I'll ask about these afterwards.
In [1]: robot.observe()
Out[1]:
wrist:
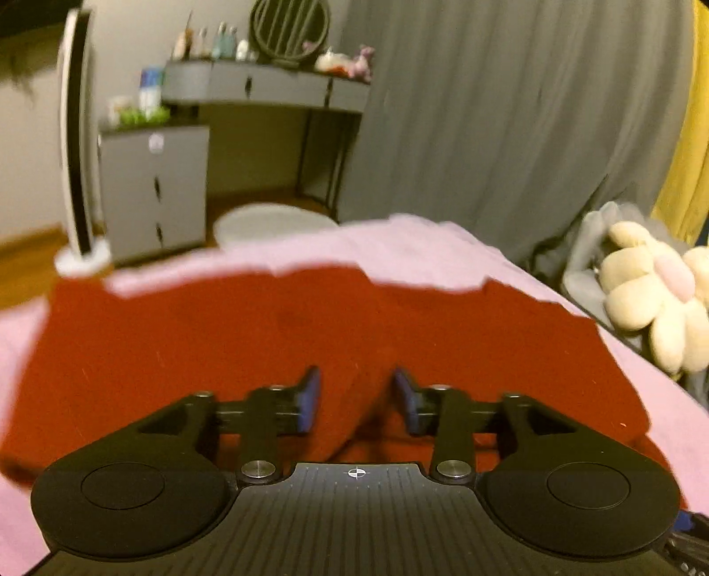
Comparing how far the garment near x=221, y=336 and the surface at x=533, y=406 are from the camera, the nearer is the surface at x=533, y=406.
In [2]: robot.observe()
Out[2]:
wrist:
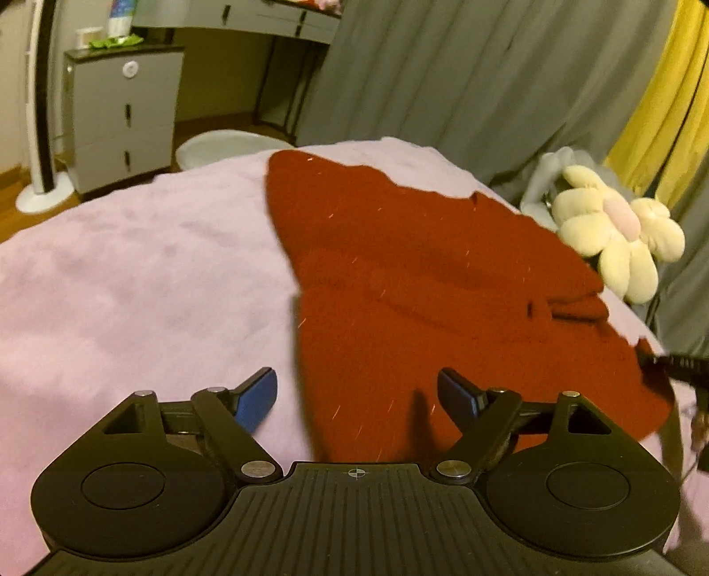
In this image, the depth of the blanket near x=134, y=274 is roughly 18.8 centimetres.
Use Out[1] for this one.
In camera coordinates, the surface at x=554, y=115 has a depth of 86.6 centimetres.
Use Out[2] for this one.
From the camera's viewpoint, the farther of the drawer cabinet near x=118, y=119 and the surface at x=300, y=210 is the drawer cabinet near x=118, y=119.
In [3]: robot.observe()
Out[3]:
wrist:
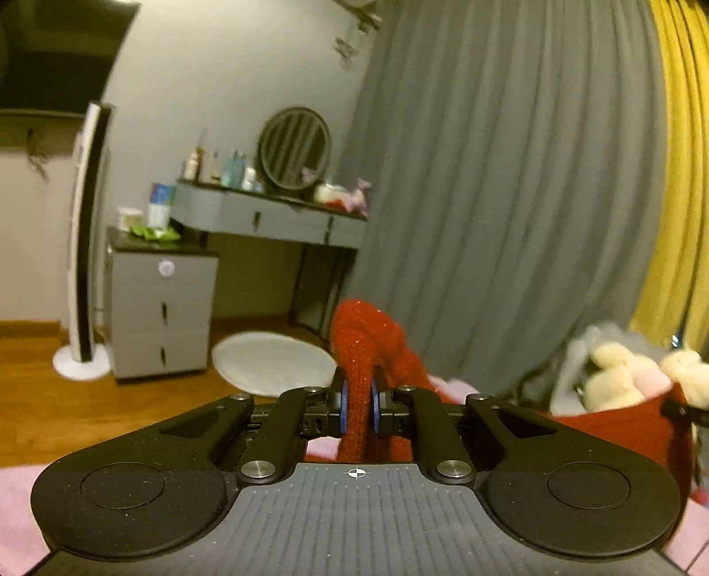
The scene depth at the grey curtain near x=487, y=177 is 122.7 centimetres.
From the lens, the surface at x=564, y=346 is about 105.6 centimetres away.
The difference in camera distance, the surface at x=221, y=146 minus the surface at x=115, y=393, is 33.7 centimetres.
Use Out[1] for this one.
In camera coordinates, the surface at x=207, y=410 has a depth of 8.4 centimetres.
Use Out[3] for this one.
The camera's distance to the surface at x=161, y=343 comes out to 105.2 centimetres.
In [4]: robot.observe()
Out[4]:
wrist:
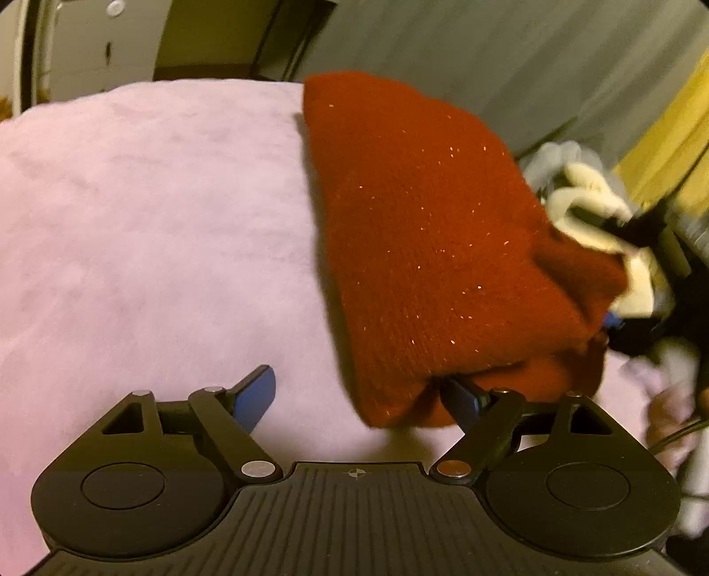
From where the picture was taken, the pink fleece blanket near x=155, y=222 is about 16.6 centimetres away.
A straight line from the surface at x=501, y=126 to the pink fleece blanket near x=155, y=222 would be 111.3 centimetres long.
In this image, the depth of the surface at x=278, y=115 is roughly 30.2 centimetres.
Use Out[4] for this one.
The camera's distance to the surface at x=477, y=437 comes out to 7.5 centimetres.
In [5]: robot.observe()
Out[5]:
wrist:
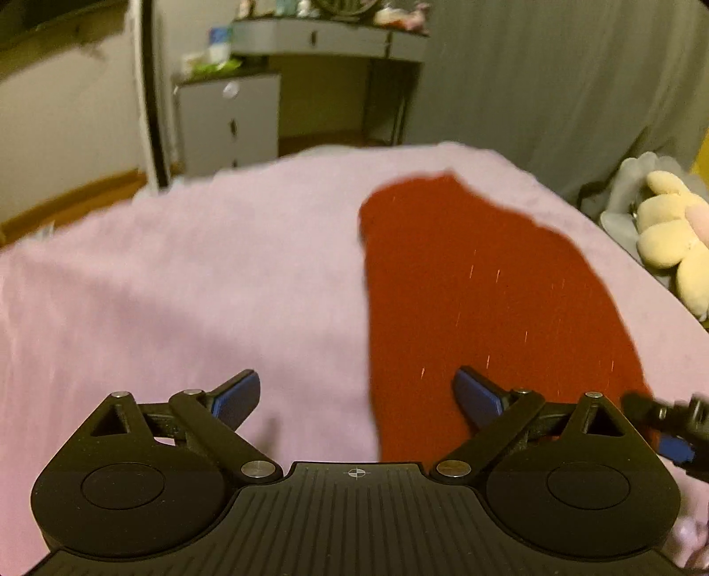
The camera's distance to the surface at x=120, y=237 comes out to 29.1 centimetres.
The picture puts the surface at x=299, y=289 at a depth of 26.8 centimetres.
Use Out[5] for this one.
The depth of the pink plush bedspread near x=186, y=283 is 25.3 centimetres.
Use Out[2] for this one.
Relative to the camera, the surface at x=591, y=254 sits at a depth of 77.4 centimetres.
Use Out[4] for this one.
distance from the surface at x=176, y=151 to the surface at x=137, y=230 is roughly 8.8 centimetres
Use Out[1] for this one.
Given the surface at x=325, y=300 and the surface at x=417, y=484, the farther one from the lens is the surface at x=325, y=300.
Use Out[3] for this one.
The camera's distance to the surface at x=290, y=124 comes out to 147.4 centimetres.
